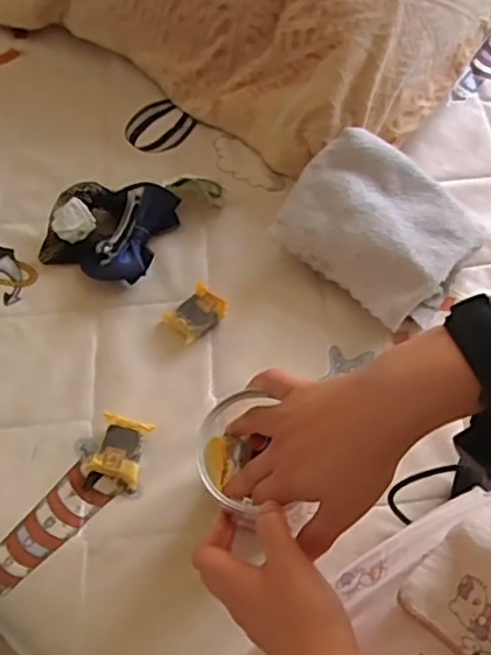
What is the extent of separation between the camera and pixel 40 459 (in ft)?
1.770

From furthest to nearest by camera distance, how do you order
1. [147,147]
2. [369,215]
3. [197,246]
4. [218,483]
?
1. [147,147]
2. [197,246]
3. [369,215]
4. [218,483]

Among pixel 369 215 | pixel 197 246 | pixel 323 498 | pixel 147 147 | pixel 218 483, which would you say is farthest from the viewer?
pixel 147 147

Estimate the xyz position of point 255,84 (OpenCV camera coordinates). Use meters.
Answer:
(0.011, -0.240, 0.649)

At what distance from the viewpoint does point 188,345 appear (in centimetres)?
58.2

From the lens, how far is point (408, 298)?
556 mm

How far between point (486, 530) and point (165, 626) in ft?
0.802

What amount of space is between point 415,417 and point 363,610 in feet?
0.456

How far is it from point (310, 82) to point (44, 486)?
430mm

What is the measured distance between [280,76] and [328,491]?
0.428m

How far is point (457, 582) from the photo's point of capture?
372mm

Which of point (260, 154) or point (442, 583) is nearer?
point (442, 583)

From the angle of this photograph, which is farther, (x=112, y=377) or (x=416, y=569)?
(x=112, y=377)

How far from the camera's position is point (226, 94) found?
2.214ft

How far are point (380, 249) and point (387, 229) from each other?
0.020m

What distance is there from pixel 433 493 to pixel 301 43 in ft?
1.388

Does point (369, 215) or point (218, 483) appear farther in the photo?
point (369, 215)

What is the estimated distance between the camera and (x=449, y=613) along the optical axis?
1.191ft

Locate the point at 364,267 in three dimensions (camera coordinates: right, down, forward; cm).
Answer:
(10.5, -5.2, 57.3)

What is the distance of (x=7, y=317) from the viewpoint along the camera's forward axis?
0.602 m

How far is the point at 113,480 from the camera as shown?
528 millimetres

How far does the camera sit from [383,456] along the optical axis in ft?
1.138

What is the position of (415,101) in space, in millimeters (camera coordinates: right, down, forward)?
(171, -225, 654)
